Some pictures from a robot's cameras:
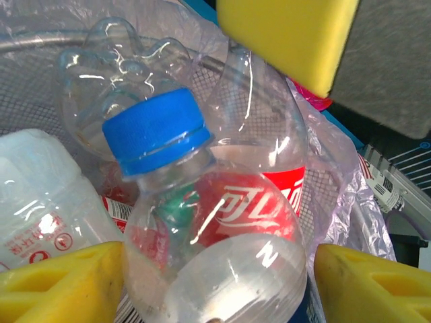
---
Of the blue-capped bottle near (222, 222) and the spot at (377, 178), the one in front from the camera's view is the blue-capped bottle near (222, 222).
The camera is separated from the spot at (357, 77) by 6.3 centimeters.
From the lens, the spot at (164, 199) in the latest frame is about 8.0 centimeters away.
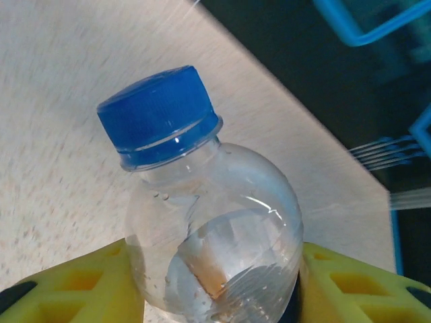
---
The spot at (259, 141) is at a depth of 44.0 centimeters.
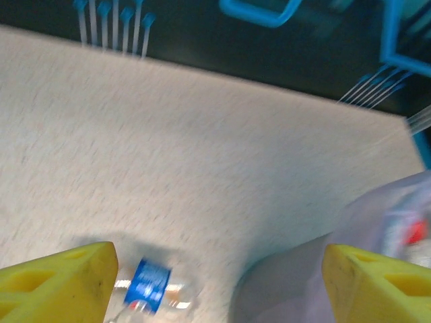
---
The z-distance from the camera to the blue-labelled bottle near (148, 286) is 30.5 centimeters.
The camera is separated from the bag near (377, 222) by 18.6 centimeters.
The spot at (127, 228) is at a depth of 38.0 centimeters.
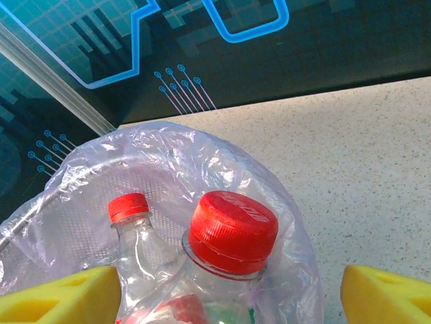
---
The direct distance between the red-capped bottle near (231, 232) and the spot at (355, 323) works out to 4.4 centimeters.
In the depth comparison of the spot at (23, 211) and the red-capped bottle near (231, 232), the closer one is the red-capped bottle near (231, 232).
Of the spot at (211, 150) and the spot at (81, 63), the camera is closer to the spot at (211, 150).
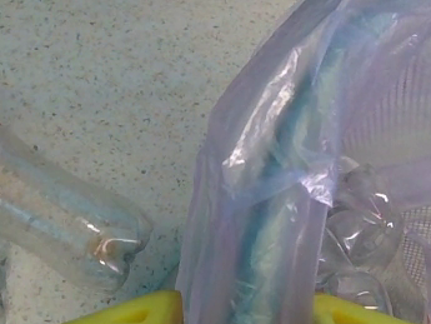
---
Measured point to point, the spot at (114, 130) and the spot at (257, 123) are 31.0 centimeters apart.
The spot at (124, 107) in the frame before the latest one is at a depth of 84.9 centimeters.
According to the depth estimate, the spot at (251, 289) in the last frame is 7.9 centimeters from the camera.
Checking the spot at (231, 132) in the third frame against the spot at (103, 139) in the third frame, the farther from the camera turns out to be the spot at (231, 132) in the third frame.
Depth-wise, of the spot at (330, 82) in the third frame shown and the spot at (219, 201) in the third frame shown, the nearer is the spot at (219, 201) in the third frame shown.
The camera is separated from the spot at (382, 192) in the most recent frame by 22.5 centimeters.
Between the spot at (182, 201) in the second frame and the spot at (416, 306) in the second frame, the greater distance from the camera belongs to the spot at (182, 201) in the second frame.
